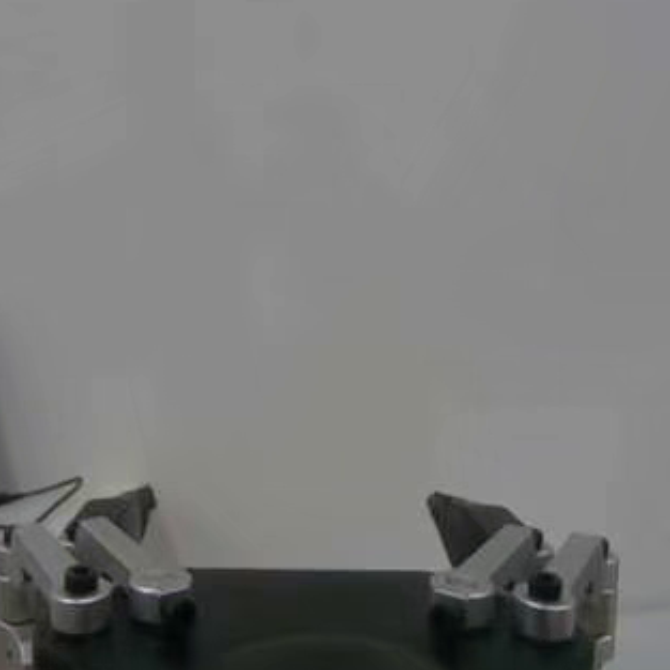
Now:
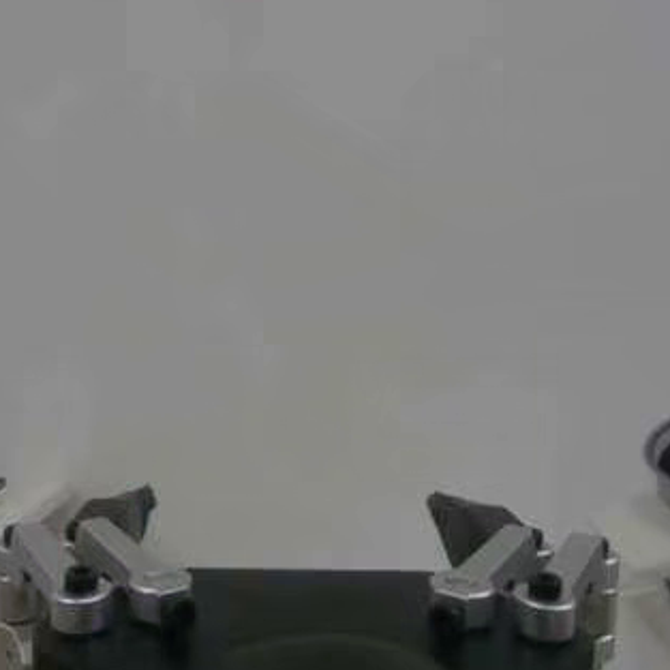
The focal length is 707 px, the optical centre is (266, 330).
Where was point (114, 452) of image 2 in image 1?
[185, 455]
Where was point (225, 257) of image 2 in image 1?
[295, 266]
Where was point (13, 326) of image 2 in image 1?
[90, 332]
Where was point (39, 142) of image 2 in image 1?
[115, 155]
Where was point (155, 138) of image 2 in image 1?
[227, 149]
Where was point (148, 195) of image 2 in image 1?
[220, 205]
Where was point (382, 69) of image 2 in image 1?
[452, 78]
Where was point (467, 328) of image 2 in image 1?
[538, 336]
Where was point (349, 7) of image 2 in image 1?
[420, 18]
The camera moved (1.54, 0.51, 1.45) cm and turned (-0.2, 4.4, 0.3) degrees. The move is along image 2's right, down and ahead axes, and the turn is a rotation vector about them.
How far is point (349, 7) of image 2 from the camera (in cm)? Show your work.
Same point in image 1: (420, 18)
Lens distortion: small
Corrected for the turn = (420, 18) rotated by (0.2, -4.4, -0.3) degrees = (363, 19)
Shift in x = 363 - 349 = 14 px
Pixels from centre = 363 - 266 = 97 px
Depth = (focal length * move right - pixels from centre * move ahead) / shift = (707 * 1.54 - 97 * 1.45) / 14 = (1088.78 - 140.65) / 14 = 948.13 / 14 = 67.7 cm
